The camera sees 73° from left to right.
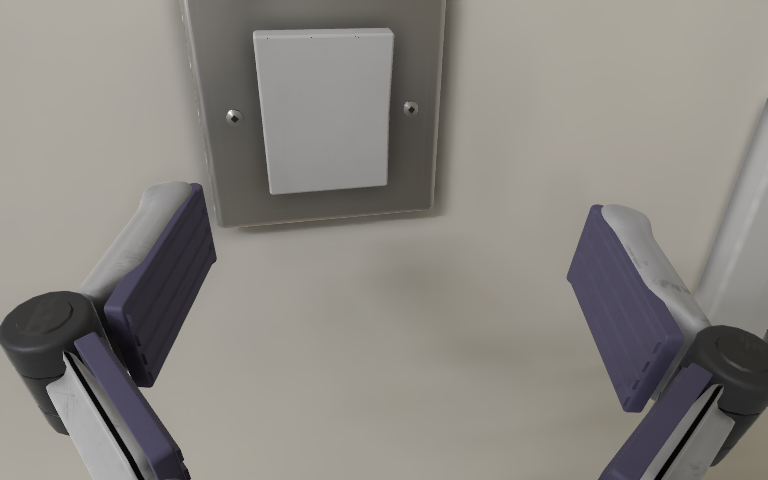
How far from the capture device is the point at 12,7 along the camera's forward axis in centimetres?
15.5

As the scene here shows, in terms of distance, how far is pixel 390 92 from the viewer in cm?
17.7

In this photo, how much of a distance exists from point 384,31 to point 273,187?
0.07 metres

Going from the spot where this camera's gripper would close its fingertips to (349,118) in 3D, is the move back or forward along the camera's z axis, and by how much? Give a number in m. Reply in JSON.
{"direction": "forward", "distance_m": 0.043}

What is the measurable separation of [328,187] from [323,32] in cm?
5.4

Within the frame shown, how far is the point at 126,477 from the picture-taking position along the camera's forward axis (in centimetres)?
7.5

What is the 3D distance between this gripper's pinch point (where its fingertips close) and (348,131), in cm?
6.0

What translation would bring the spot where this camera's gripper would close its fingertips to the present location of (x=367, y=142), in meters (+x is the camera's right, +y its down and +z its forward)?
(-0.009, -0.032, 0.049)

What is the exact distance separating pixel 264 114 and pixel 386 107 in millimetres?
42

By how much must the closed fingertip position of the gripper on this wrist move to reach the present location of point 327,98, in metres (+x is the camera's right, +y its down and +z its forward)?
(-0.022, -0.045, 0.037)

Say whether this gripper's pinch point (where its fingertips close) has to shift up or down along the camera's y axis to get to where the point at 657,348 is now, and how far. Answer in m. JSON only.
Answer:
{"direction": "down", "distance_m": 0.023}

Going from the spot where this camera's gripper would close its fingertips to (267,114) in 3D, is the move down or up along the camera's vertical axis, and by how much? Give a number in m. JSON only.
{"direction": "up", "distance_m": 0.039}

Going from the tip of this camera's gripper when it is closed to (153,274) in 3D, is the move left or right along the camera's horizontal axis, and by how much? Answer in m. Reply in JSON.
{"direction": "left", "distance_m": 0.049}

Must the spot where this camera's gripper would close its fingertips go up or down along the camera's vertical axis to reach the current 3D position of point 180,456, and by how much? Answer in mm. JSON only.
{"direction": "down", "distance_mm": 35}

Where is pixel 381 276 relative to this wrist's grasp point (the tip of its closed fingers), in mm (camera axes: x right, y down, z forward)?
(-4, 19, 96)

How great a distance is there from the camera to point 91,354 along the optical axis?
0.09m

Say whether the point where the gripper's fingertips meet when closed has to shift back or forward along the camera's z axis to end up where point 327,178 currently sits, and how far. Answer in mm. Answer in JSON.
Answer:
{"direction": "forward", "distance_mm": 53}

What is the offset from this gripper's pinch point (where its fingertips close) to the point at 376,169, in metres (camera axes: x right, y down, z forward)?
(-0.006, -0.024, 0.056)

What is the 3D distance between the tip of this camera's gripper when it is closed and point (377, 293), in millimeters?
104

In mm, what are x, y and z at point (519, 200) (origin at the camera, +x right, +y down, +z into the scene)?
(60, -18, 229)
